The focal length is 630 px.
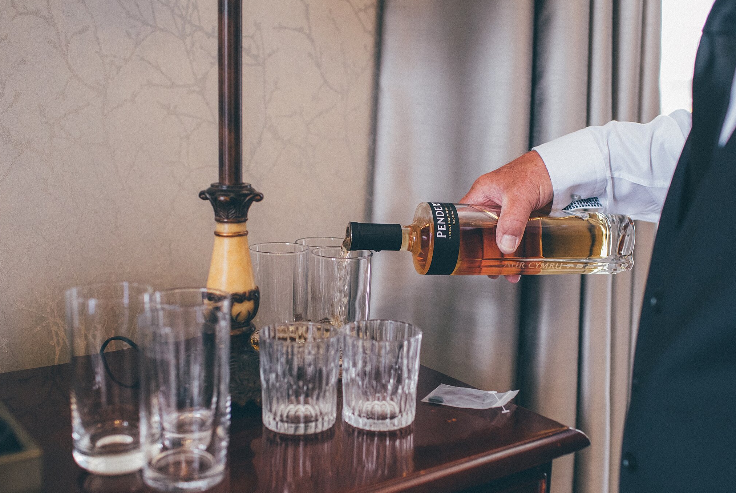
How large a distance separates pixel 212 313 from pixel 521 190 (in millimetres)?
475

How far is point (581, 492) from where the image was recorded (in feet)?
3.97

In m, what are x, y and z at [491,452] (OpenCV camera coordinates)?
(0.13, 0.22, 0.66)

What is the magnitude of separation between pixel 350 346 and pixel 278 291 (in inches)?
9.4

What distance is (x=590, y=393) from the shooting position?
117cm

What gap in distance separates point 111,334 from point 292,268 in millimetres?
322

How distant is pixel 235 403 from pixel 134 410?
0.14 meters

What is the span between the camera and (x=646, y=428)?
62 cm

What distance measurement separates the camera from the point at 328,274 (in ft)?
2.89

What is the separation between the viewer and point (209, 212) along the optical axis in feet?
3.61

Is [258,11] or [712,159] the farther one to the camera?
[258,11]

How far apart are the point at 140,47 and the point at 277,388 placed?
24.0 inches

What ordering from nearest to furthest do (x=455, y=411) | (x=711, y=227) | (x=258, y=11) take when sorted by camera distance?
(x=711, y=227) → (x=455, y=411) → (x=258, y=11)

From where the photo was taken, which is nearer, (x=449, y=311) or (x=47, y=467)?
(x=47, y=467)

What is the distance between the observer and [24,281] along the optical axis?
3.13 feet

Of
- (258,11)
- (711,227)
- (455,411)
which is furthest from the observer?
(258,11)

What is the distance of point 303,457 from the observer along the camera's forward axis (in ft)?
2.12

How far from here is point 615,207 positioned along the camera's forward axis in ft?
3.07

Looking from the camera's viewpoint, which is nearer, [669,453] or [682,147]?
[669,453]

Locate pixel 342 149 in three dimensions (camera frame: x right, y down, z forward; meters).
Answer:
(-0.05, -0.19, 1.22)

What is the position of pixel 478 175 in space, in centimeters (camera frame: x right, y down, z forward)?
(20, -13, 114)

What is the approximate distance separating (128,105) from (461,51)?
581mm

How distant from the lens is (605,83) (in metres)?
1.12
